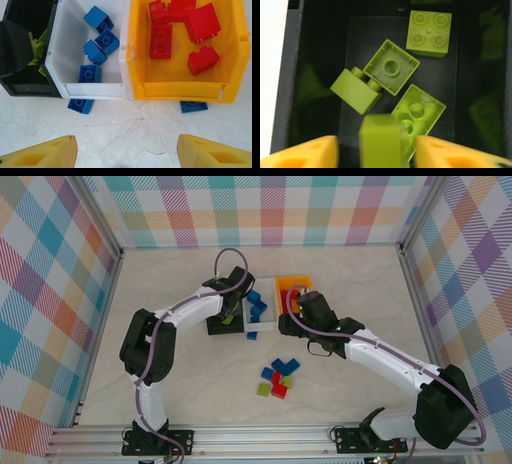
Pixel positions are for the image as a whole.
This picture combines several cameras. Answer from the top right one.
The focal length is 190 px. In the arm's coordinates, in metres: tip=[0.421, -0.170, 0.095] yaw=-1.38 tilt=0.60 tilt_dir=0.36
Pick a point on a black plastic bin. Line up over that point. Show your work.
Black plastic bin: pixel (283, 79)
Going straight down, the gripper lands at: (384, 125)
Offset right in the image ≈ -0.047 m
Offset up in the image ≈ 0.034 m
Image right, in the arm's axes = (cos(yaw), sin(yaw)) = (cos(-1.38), sin(-1.38)) = (0.190, -0.982)
Image up, in the arm's axes = (-sin(yaw), cos(yaw)) = (0.982, 0.190)
Move = offset right × image right + offset up × image up = -0.047 × (0.190, -0.982) + 0.034 × (0.982, 0.190) = (0.024, 0.053) m
Target = tip + move = (0.421, -0.170) + (0.024, 0.053) = (0.445, -0.117) m
Distance to move = √(0.024² + 0.053²) = 0.058 m
Lined up already (within 0.02 m)? 0.058 ≥ 0.02, so no
